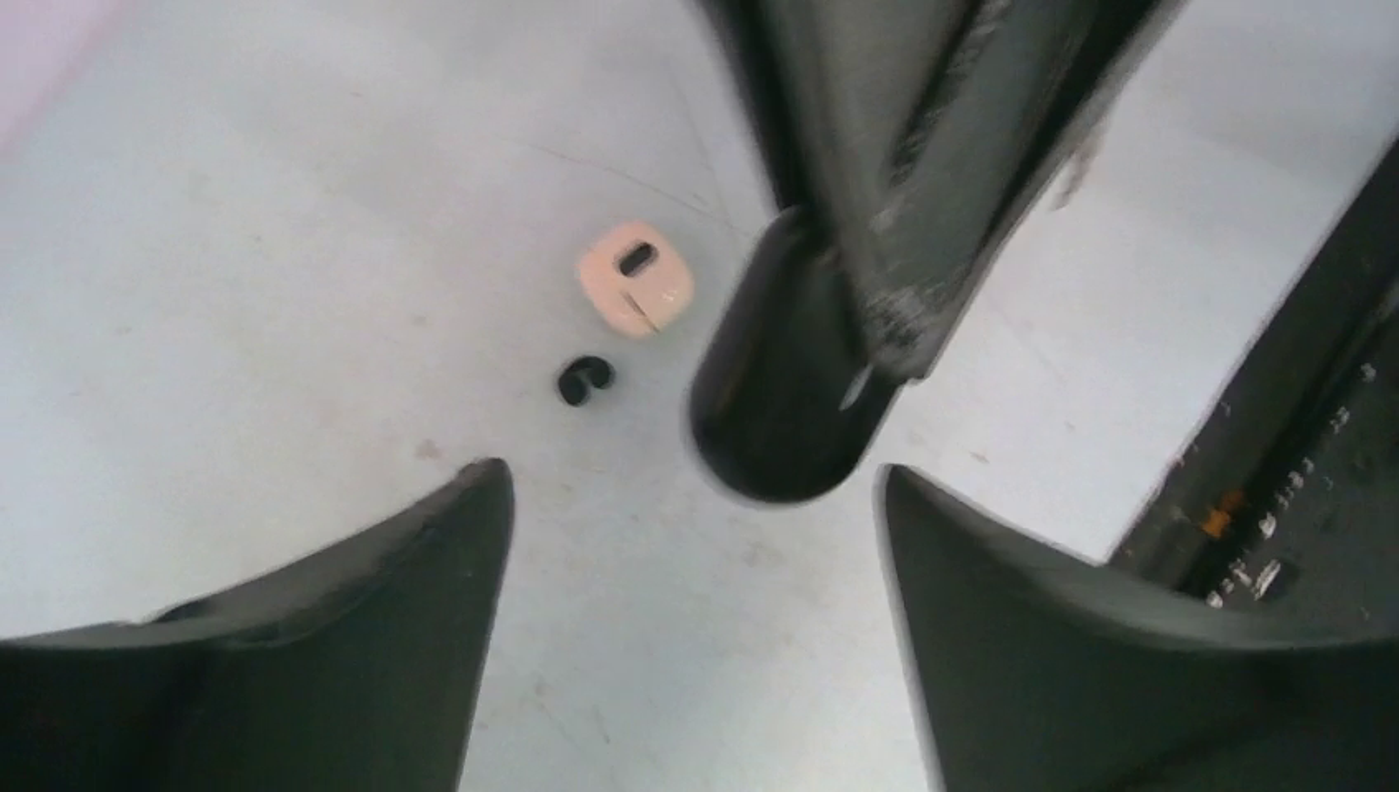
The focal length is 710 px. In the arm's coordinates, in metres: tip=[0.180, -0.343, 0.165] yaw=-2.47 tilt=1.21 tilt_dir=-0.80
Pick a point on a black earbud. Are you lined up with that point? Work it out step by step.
Black earbud: at (589, 372)
Going straight down, the gripper lands at: (785, 552)
Error right in the image ≈ -0.086 m
Error up in the image ≈ 0.083 m
Image right, in the arm's axes = (cos(yaw), sin(yaw)) = (cos(-2.47), sin(-2.47)) = (-0.783, -0.622)
Image up, in the arm's axes = (-sin(yaw), cos(yaw)) = (0.622, -0.783)
Move = error right × image right + error up × image up = -0.086 × (-0.783, -0.622) + 0.083 × (0.622, -0.783) = (0.119, -0.011) m
New position = tip + move = (0.180, -0.343) + (0.119, -0.011) = (0.299, -0.354) m
Distance to move = √(0.119² + (-0.011)²) = 0.120 m
Lined up (within 0.02 m)? 0.120 ≥ 0.02, so no
